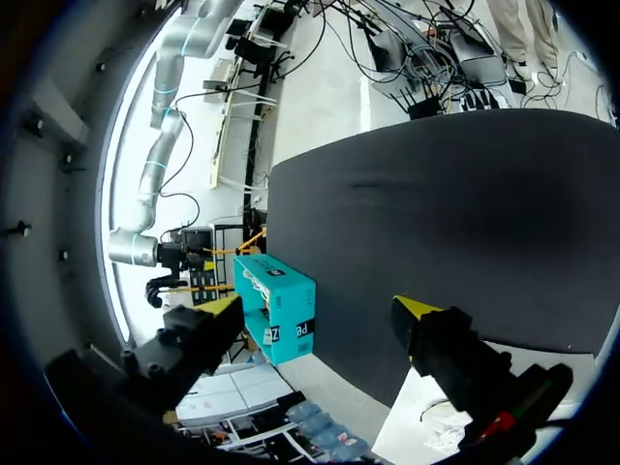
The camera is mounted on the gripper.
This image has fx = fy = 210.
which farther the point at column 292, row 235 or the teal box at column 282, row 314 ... The point at column 292, row 235.
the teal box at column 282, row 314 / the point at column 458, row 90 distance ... 127.1 centimeters.
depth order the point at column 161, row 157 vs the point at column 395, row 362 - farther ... The point at column 161, row 157.
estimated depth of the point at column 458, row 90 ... 68.4 centimeters.
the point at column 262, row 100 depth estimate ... 296.9 centimeters.
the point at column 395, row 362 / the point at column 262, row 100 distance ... 378.2 centimeters.
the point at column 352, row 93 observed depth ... 150.4 centimeters.
